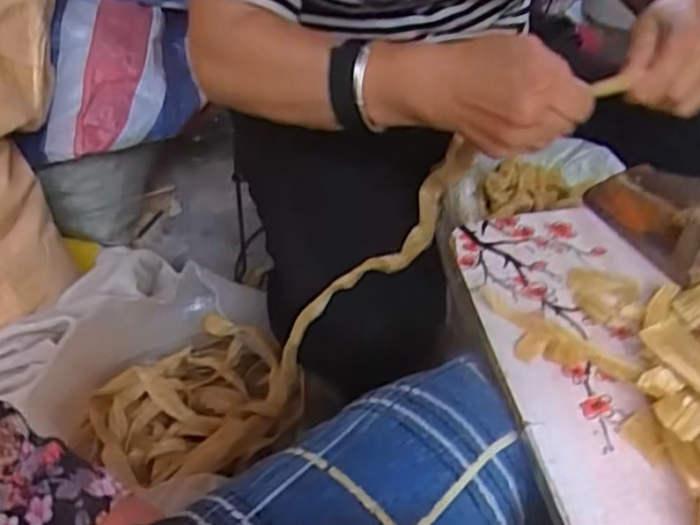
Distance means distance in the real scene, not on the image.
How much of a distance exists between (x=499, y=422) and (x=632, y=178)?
24.4 centimetres

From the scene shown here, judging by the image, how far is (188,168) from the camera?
141.5 centimetres

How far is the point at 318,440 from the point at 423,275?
28.7 centimetres

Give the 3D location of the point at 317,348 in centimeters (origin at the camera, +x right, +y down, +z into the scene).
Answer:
(-3.2, 8.4, 68.3)

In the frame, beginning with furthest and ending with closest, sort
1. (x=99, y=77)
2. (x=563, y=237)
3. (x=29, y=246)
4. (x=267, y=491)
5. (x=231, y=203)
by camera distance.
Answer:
1. (x=231, y=203)
2. (x=99, y=77)
3. (x=29, y=246)
4. (x=563, y=237)
5. (x=267, y=491)

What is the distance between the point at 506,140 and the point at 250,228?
831mm

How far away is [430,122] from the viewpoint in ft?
1.724

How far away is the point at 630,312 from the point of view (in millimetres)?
454

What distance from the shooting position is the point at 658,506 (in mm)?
358

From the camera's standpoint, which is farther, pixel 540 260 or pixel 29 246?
pixel 29 246

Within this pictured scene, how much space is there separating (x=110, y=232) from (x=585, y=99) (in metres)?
0.888

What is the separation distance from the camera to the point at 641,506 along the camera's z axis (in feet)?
1.176

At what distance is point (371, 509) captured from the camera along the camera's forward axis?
1.216 ft

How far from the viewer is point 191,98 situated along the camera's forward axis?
111.2cm

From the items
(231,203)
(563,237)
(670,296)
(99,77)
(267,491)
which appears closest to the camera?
(267,491)

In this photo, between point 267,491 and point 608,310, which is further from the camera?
point 608,310

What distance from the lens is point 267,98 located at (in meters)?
0.582

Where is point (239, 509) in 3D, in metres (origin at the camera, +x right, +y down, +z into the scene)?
(-0.060, 0.136, 0.386)

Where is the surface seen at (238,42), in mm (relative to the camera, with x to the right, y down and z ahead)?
(-91, -179, 571)

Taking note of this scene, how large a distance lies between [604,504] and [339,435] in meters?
0.145

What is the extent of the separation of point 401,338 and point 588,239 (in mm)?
224

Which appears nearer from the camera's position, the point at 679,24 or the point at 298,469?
the point at 298,469

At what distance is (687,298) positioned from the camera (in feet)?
1.492
